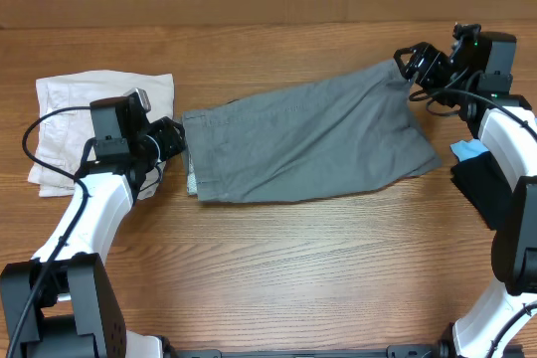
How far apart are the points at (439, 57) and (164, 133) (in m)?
0.485
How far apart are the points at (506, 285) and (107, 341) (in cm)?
44.3
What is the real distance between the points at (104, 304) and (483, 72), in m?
0.614
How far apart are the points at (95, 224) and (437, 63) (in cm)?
60.0
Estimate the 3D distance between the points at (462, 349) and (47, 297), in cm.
55.2
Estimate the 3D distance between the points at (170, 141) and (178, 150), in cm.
2.0
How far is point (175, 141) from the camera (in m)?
0.773
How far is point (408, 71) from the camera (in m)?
0.793
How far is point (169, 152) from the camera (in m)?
0.784
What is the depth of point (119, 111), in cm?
66.7
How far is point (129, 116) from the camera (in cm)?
68.3
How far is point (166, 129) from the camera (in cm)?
76.9
